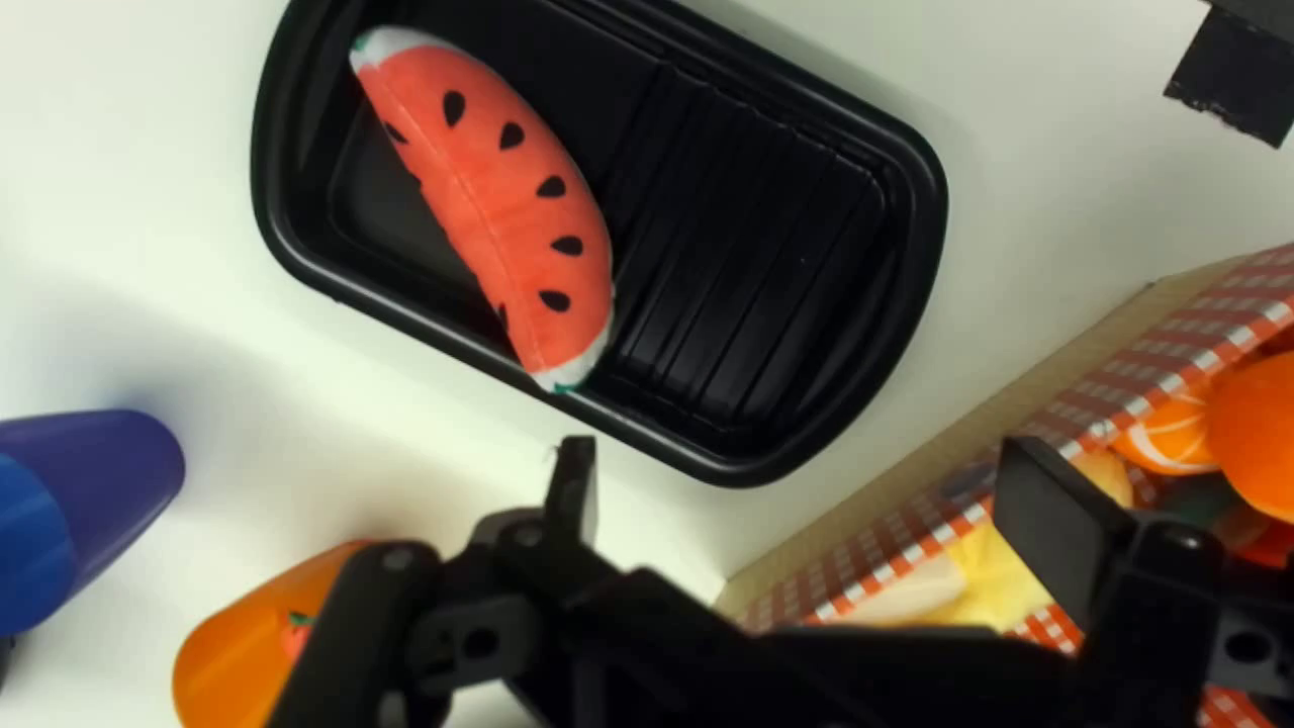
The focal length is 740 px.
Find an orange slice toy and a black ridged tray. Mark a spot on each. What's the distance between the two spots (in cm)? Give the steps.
Orange slice toy: at (1167, 436), depth ≈ 26.0 cm
Black ridged tray: at (753, 262), depth ≈ 30.3 cm
Difference in the image plane ≈ 15.4 cm
Depth difference = 30.3 - 26.0 = 4.3 cm
Total distance = √(difference in the image plane² + depth difference²) = √(15.4² + 4.3²) = 16.0 cm
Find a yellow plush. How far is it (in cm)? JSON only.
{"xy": [995, 586], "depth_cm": 26.2}
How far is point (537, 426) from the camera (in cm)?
32.6
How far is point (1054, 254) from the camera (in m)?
0.299
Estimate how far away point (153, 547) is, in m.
0.350
